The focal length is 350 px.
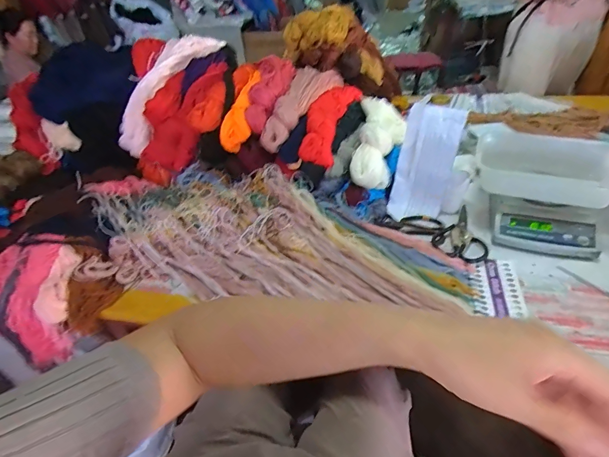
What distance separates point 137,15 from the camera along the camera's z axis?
2096mm

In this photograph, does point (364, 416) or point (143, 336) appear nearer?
point (143, 336)

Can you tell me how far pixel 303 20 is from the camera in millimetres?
1096

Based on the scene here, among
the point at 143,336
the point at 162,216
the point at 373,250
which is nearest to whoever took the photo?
the point at 143,336

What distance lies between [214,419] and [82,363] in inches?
18.35

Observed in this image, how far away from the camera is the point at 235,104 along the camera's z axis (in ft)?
2.70

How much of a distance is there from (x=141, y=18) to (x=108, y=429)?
248.3 cm

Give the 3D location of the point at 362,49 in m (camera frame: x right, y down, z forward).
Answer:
(0.190, -0.582, 1.145)

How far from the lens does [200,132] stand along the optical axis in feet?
2.80

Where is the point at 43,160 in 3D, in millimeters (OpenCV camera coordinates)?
(-710, -186, 958)

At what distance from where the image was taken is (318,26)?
1.06m

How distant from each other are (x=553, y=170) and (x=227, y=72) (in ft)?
2.75

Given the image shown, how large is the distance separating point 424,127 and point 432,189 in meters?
0.14

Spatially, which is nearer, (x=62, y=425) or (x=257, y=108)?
(x=62, y=425)

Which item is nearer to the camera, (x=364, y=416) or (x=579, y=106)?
(x=364, y=416)

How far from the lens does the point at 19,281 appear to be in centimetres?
68.5

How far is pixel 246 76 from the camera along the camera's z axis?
0.88 metres

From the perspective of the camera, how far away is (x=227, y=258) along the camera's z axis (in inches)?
29.42

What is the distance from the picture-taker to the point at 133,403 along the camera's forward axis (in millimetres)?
259

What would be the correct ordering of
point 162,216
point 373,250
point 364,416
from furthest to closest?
1. point 162,216
2. point 373,250
3. point 364,416

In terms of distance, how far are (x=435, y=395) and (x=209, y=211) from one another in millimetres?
817

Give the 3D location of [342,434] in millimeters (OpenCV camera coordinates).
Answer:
(59, 323, 551)

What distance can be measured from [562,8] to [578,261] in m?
1.12
